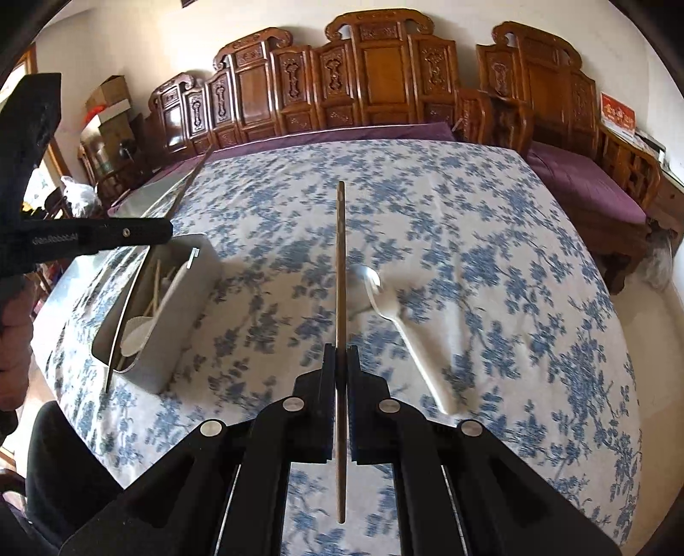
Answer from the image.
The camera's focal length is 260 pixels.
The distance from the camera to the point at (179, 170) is 125 centimeters.
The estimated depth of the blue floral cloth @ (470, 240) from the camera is 30 centimeters.
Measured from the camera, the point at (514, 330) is 21 centimeters away.
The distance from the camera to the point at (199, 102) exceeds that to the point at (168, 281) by 86 centimeters.
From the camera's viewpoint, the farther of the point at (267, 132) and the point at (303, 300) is the point at (267, 132).
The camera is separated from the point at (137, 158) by 132 centimeters.
